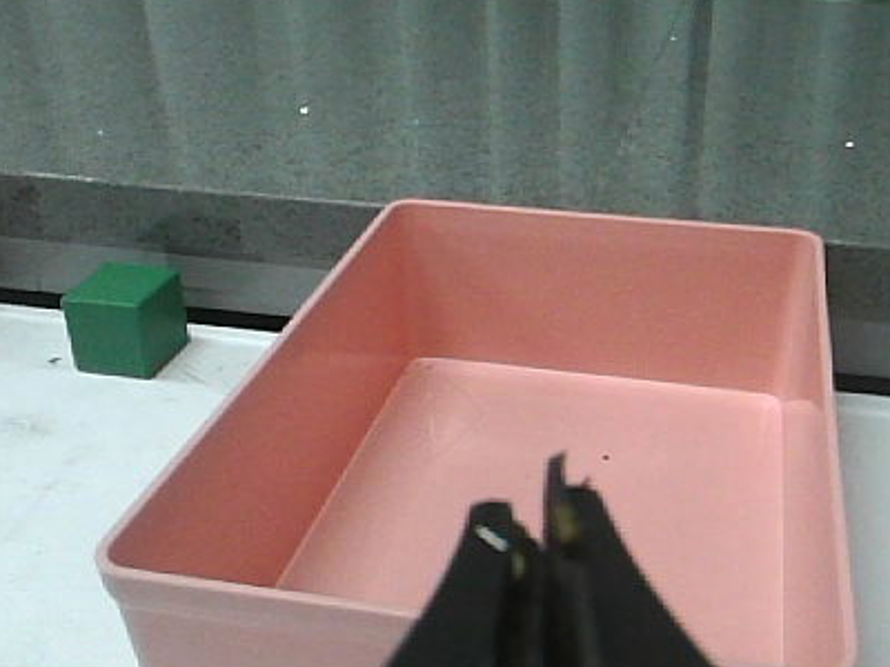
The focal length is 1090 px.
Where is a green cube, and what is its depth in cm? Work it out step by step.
Location: (127, 319)
Endpoints: (125, 265), (125, 374)
Size in the image = 374 − 265 = 109 px
Real size ≈ 6.5 cm
Distance = focal length × real size ÷ size in the image = 1090 × 6.5 ÷ 109 = 65.0 cm
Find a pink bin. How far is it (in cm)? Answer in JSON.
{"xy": [477, 341], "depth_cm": 63.9}
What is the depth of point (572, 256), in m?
0.60
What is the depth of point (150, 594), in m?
0.35
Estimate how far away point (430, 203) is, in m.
0.60
